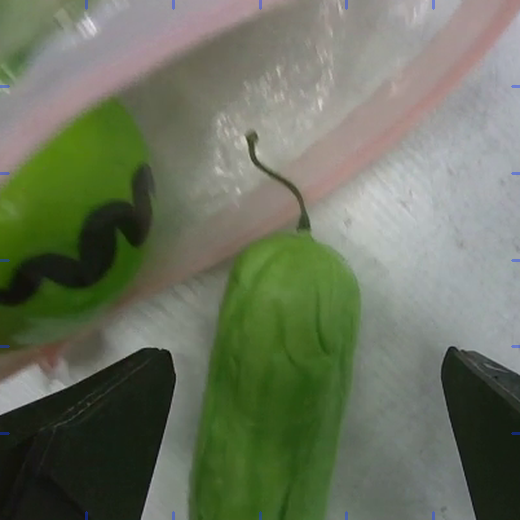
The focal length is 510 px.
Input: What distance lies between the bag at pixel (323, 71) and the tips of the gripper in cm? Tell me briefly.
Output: The bag at pixel (323, 71) is located 9.4 centimeters from the end effector's fingertips.
